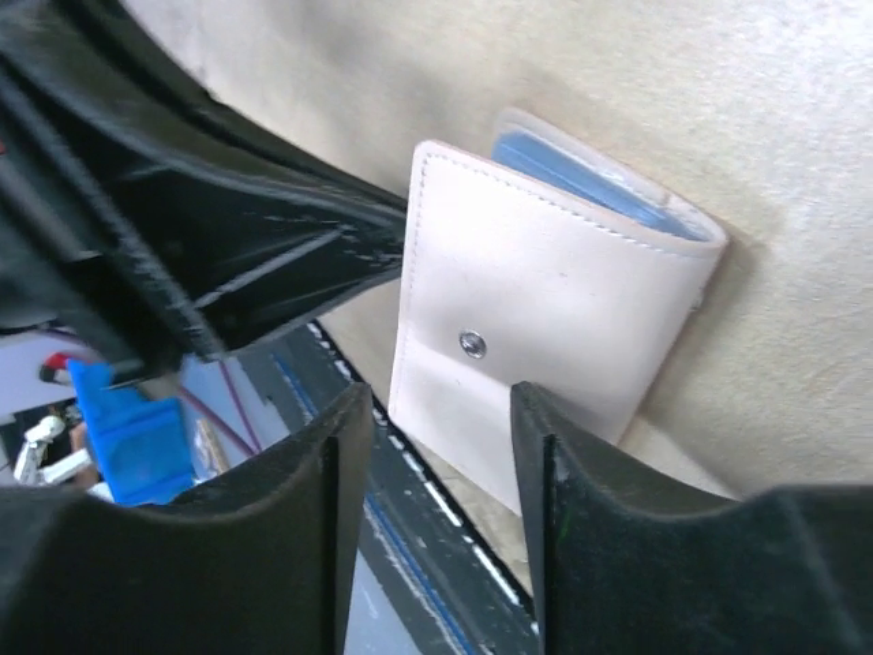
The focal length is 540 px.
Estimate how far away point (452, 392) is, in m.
0.172
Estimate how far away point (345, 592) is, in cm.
11.3
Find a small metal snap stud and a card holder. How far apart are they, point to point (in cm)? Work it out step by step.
Small metal snap stud: pixel (471, 341), depth ≈ 15.7 cm
Card holder: pixel (559, 269), depth ≈ 12.9 cm
Difference across the image ≈ 2.7 cm
Depth difference = 15.7 − 12.9 = 2.8 cm
Total distance = √(difference across the image² + depth difference²) = √(2.7² + 2.8²) = 3.9 cm
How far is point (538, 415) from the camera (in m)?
0.117
